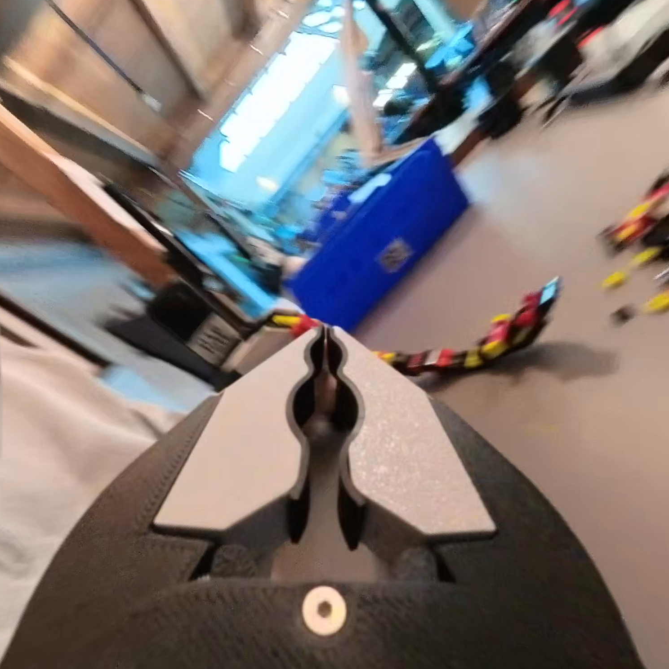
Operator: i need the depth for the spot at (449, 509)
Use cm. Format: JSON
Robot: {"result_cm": 6.6}
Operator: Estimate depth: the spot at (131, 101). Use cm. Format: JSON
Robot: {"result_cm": 464.2}
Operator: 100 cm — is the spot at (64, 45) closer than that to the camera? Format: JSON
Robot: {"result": false}
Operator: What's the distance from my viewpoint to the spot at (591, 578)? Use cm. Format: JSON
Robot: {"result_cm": 5.5}
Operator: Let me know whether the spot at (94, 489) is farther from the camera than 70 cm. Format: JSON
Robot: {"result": false}
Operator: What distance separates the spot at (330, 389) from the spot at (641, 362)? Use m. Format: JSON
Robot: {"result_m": 0.201}
